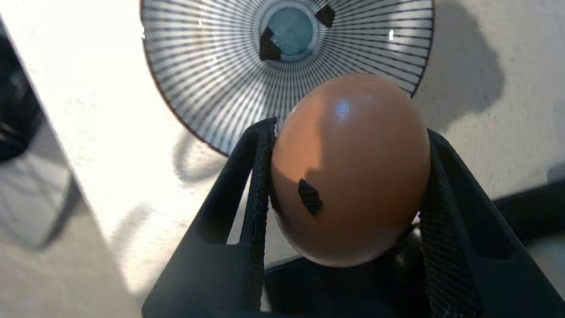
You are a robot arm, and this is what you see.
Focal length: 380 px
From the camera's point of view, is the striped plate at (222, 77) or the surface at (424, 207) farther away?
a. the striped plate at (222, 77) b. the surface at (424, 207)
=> a. the striped plate at (222, 77)
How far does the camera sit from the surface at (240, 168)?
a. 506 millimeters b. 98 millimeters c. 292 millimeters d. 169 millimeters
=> b. 98 millimeters
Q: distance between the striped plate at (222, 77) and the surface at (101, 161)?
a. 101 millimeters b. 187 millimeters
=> a. 101 millimeters
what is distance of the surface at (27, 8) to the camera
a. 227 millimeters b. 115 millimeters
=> a. 227 millimeters
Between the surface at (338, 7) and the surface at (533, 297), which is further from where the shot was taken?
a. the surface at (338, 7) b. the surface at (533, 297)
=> a. the surface at (338, 7)
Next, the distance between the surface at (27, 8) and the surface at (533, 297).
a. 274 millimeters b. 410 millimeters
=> a. 274 millimeters
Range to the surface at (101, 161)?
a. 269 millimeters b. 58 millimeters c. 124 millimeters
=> a. 269 millimeters
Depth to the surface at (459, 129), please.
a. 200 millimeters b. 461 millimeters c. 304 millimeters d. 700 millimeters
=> c. 304 millimeters
